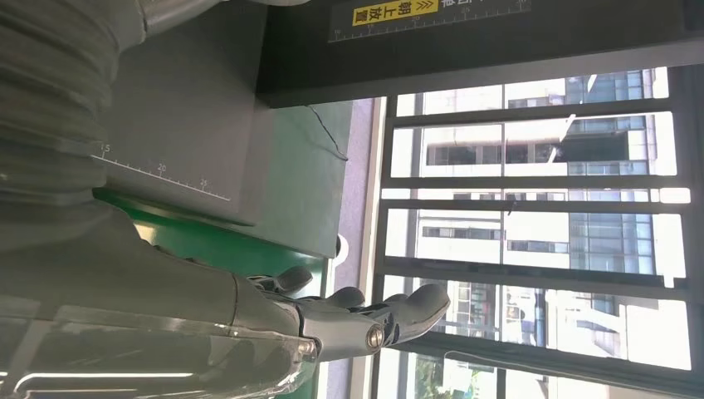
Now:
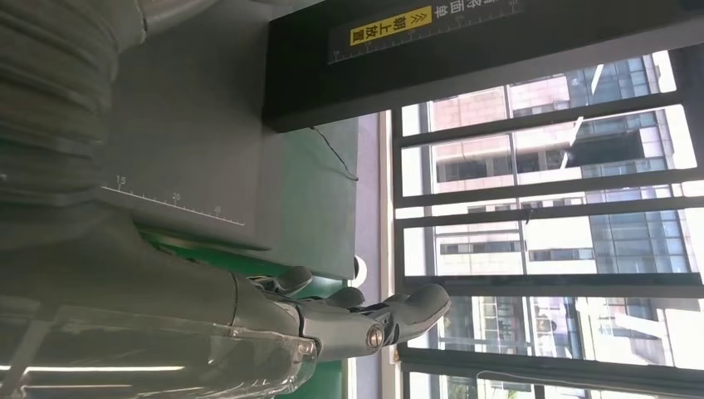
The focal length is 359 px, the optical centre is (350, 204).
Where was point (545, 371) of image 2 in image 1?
[509, 356]
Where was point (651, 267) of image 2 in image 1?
[620, 265]
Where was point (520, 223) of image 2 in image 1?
[502, 213]
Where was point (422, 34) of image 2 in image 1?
[427, 23]
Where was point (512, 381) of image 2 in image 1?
[477, 363]
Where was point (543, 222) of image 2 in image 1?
[524, 214]
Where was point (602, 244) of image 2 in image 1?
[577, 240]
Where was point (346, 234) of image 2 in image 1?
[331, 214]
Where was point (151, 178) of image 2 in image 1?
[137, 147]
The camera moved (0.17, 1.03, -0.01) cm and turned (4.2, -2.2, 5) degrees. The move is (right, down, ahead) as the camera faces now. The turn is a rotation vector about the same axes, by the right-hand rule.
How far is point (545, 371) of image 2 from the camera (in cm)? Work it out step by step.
In image 1: (509, 356)
Lens distortion: small
Without the rotation = (509, 356) rotated by (-4.2, 2.2, -5) degrees = (546, 375)
Parallax in y = 375 − 371 = 4 px, too small to triangulate
Depth ≈ 137.3 cm
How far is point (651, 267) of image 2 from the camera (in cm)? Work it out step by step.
In image 1: (620, 265)
Lens distortion: small
Without the rotation = (620, 265) rotated by (-4.2, 2.2, -5) degrees = (652, 269)
Parallax in y = 269 − 267 = 2 px, too small to triangulate
Depth ≈ 131.8 cm
